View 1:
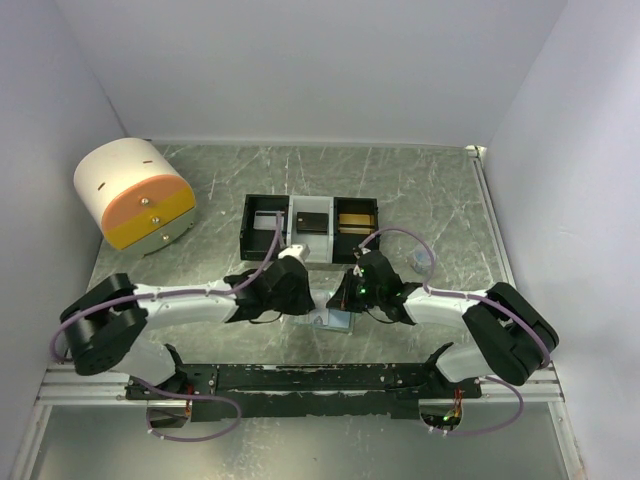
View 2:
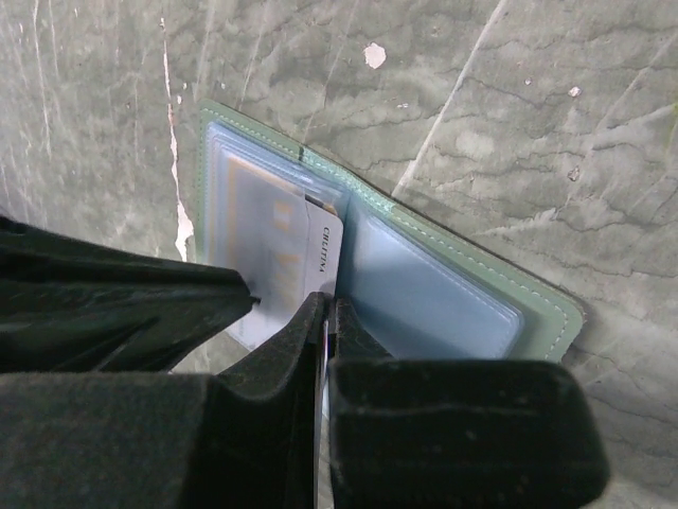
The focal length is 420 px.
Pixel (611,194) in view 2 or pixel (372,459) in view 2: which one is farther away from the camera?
pixel (611,194) in view 2

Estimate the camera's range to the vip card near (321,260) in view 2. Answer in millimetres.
150 millimeters

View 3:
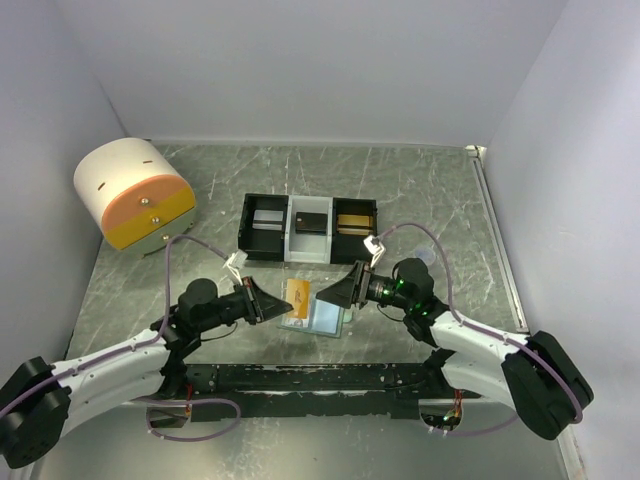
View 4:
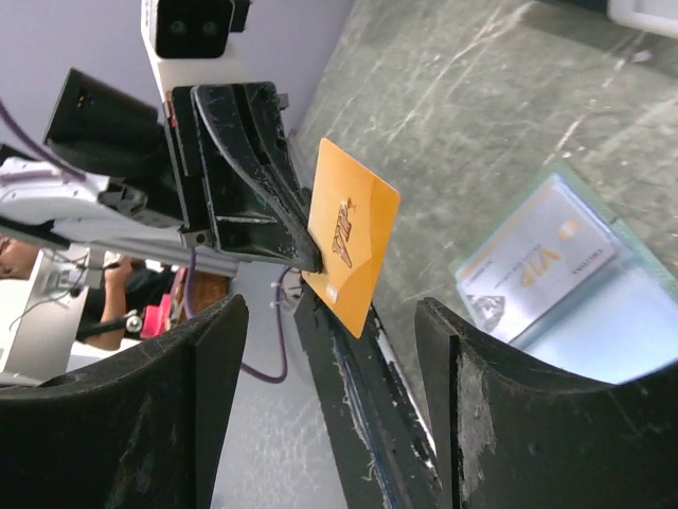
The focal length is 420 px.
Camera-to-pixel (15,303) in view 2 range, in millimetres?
116 millimeters

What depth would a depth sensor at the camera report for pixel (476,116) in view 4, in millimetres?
329 millimeters

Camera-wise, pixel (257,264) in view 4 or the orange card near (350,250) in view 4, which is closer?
the orange card near (350,250) in view 4

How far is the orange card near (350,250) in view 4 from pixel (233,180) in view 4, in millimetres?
97 millimeters

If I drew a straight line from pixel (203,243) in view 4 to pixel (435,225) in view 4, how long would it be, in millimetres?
181 millimeters

